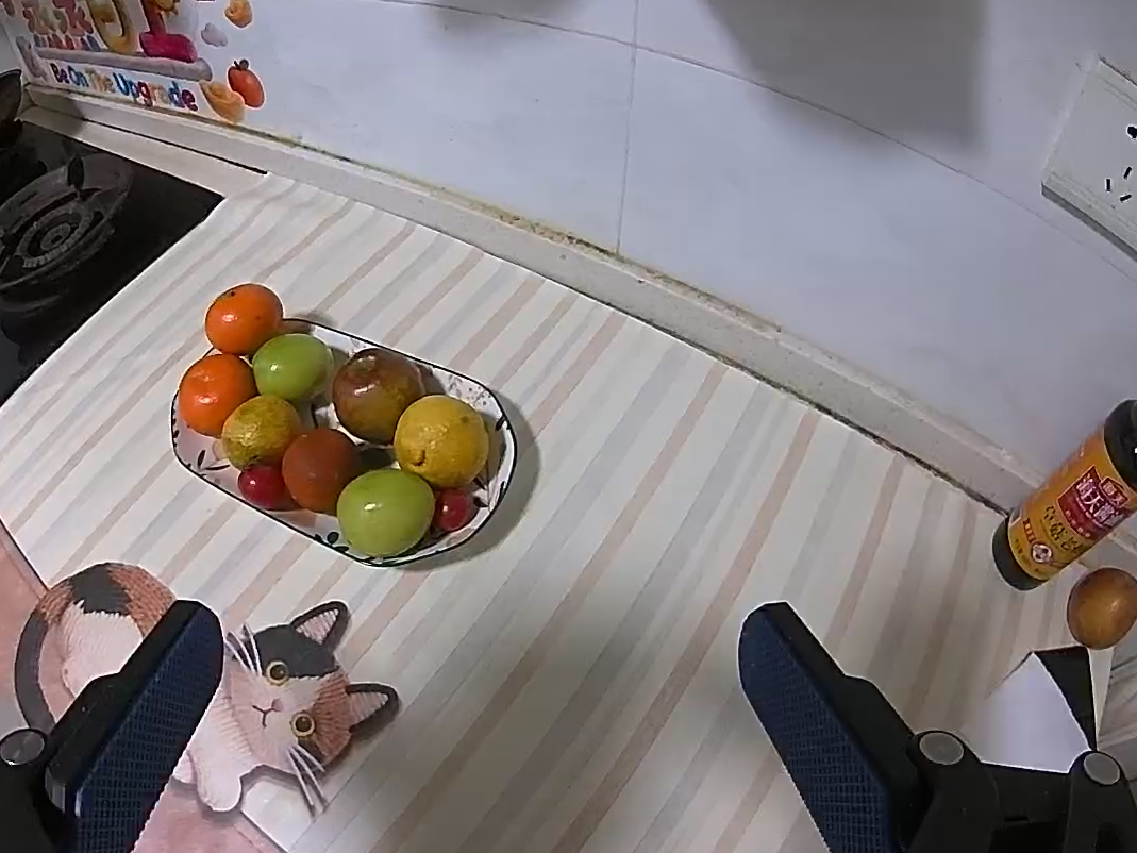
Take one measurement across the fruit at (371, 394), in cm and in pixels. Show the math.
Actual size ~ 6.1 cm
Edge pixels: (348, 431), (397, 356)
Size in the image = sqrt((397 - 348)**2 + (431 - 356)**2) = 90 px
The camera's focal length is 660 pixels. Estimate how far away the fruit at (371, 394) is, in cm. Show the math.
Depth = focal length * actual size / size in the image = 660 * 6.1 / 90 = 44.7 cm
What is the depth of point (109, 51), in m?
0.719
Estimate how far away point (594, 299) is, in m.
0.551
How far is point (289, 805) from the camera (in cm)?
34.1
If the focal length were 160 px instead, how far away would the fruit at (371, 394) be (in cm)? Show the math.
Depth = focal length * actual size / size in the image = 160 * 6.1 / 90 = 10.8 cm
